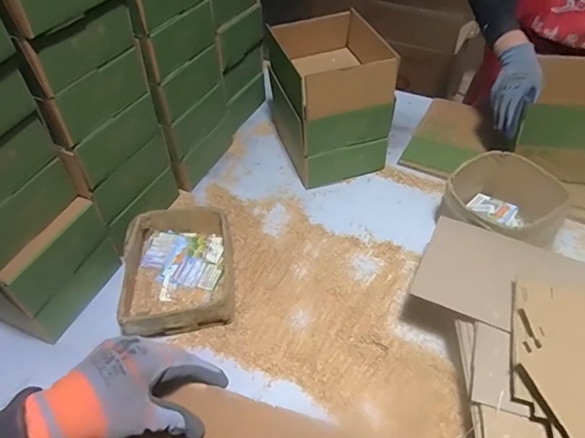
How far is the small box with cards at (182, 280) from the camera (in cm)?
84.6
